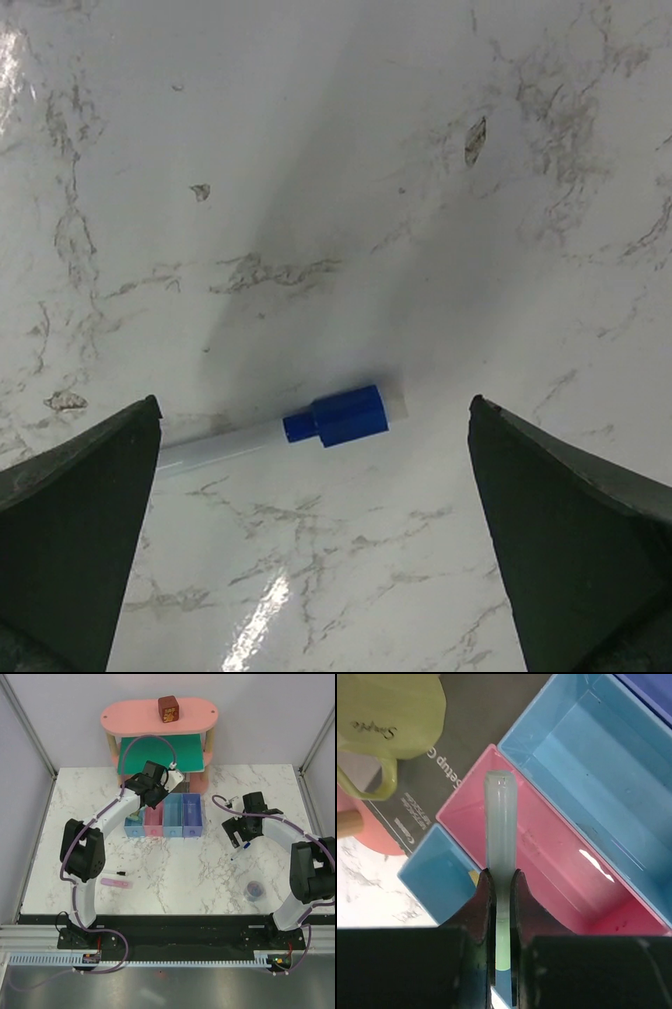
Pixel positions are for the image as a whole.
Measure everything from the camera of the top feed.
* **the spot at column 172, row 145 depth value:** 15 cm.
* **farther one between the marble table near column 505, row 168 and the spot at column 154, row 556:** The spot at column 154, row 556.
* **the spot at column 624, row 562 camera range:** 8 cm.
